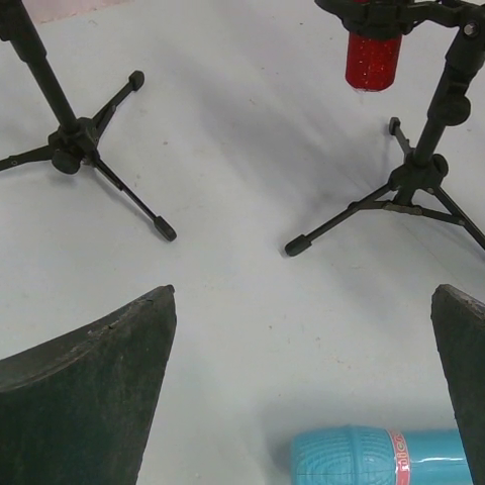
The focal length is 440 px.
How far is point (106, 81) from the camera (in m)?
0.469
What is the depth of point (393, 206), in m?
0.389
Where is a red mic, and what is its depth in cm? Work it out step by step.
Position in the image: (372, 53)
Endpoints: (348, 59), (397, 63)
Apparent size = √((397 - 348)² + (63 - 59)²) = 49 px
True size ≈ 3.7 cm
Depth = focal length · true size / apparent size = 440 · 3.7 / 49 = 33.2 cm
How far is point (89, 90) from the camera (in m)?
0.460
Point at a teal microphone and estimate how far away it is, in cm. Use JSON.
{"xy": [351, 455], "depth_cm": 25.8}
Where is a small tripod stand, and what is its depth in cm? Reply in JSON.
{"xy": [71, 147], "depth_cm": 37.3}
